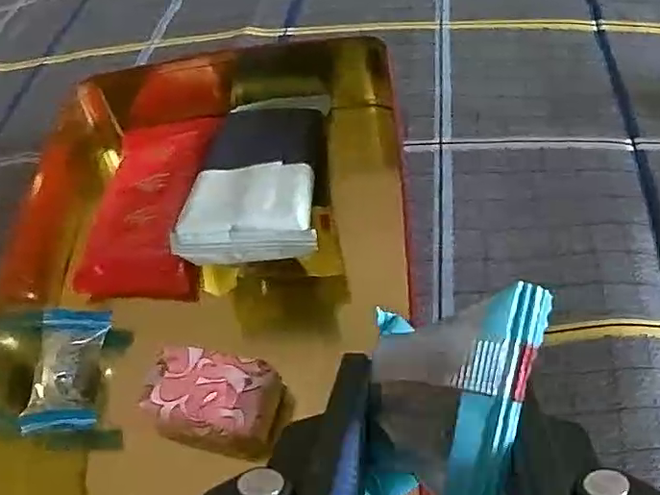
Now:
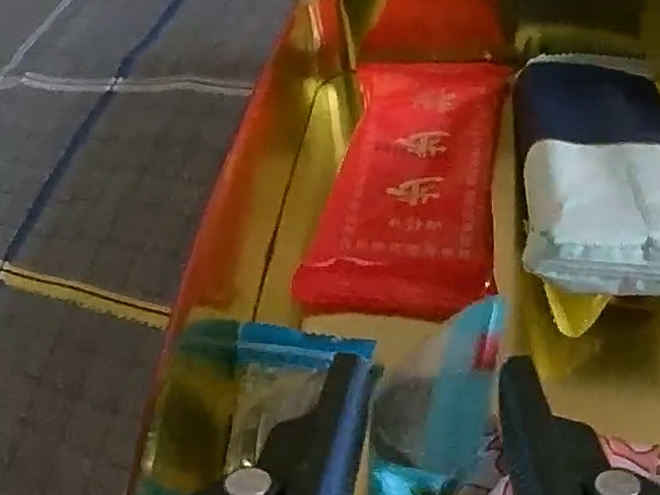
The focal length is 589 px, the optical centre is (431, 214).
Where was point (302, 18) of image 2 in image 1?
[76, 109]
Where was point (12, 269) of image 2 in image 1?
out of view
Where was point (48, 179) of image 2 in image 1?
out of view
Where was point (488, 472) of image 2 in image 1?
[154, 375]
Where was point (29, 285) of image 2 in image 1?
out of view
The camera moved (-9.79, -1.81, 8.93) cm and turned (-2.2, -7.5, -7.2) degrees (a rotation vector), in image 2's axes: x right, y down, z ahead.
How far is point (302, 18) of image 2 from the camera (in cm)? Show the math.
In image 1: (76, 109)
Lens distortion: too large to triangulate
Depth by eye ≈ 19.9 cm
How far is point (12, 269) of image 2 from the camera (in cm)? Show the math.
In image 1: out of view, so can't triangulate
Depth by eye ≈ 19.6 cm
